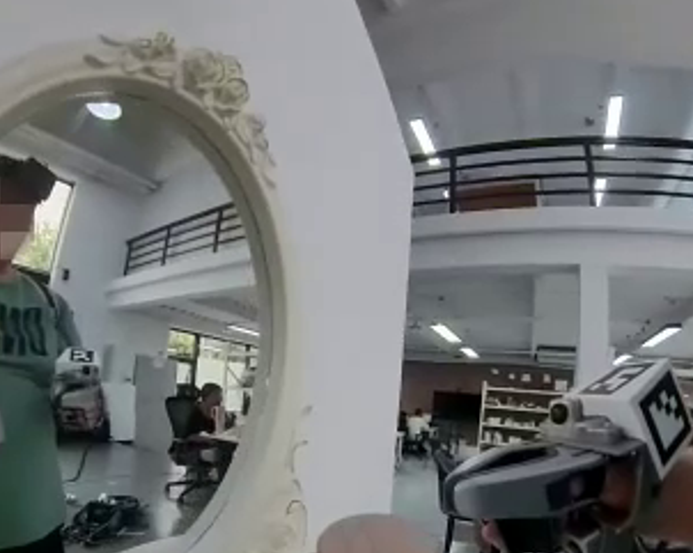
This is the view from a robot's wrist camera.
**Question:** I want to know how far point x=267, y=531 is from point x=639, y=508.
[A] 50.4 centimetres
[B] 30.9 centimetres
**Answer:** [A] 50.4 centimetres

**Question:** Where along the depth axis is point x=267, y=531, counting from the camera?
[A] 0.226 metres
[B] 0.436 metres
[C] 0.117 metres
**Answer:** [B] 0.436 metres

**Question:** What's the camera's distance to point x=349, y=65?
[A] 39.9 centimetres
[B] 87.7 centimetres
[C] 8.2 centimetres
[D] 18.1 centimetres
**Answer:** [B] 87.7 centimetres

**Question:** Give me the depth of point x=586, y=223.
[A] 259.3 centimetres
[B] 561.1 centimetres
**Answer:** [A] 259.3 centimetres

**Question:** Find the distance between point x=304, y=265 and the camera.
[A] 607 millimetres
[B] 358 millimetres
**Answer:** [A] 607 millimetres

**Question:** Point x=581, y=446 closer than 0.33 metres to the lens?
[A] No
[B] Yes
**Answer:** [B] Yes

